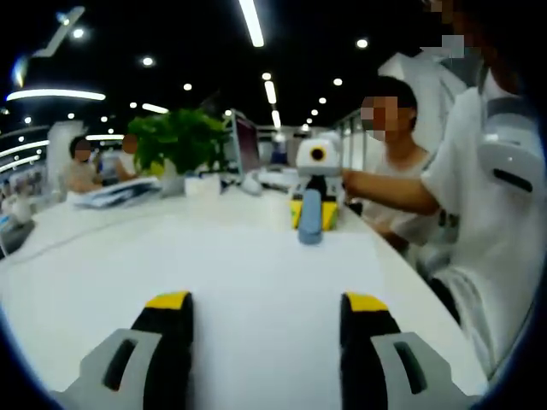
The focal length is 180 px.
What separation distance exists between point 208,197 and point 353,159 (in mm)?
5106

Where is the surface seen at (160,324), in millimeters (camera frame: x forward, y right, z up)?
(63, -54, -54)

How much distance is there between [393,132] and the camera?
0.40m

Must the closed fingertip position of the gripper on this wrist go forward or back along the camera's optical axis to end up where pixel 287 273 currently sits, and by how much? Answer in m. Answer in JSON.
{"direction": "forward", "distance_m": 0.033}

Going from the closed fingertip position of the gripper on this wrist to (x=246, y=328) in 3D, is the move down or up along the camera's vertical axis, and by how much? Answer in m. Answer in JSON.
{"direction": "down", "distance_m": 0.023}

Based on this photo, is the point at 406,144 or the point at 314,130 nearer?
the point at 406,144

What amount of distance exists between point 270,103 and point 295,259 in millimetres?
5797

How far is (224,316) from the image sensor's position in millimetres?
105

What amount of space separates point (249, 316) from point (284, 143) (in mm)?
6813

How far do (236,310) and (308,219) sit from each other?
0.406 feet

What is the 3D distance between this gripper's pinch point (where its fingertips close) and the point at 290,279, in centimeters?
3.1

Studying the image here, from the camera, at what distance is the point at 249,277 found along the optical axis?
0.15 m

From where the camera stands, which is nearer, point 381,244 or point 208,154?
point 381,244

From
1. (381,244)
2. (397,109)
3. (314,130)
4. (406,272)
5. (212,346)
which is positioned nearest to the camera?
(212,346)

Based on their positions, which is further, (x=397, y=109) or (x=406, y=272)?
(x=397, y=109)

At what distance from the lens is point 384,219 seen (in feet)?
1.82

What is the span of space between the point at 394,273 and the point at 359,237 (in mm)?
88

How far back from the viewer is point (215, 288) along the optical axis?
0.13 meters

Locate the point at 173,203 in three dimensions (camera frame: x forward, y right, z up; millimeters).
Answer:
(389, -236, 20)

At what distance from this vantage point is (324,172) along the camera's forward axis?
315 mm

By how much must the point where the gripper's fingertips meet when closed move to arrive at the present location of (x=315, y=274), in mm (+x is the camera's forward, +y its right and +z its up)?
(31, 41, -6)

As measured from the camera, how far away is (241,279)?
0.15 m

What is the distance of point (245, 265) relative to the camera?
16.9 centimetres

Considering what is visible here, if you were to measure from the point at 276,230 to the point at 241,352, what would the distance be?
0.606 feet

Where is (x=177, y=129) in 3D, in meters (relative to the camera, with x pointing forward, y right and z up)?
(0.415, -0.263, 0.228)

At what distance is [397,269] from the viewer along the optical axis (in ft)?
0.49

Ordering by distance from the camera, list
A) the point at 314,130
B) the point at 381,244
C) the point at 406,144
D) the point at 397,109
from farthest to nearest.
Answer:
the point at 314,130 → the point at 406,144 → the point at 397,109 → the point at 381,244
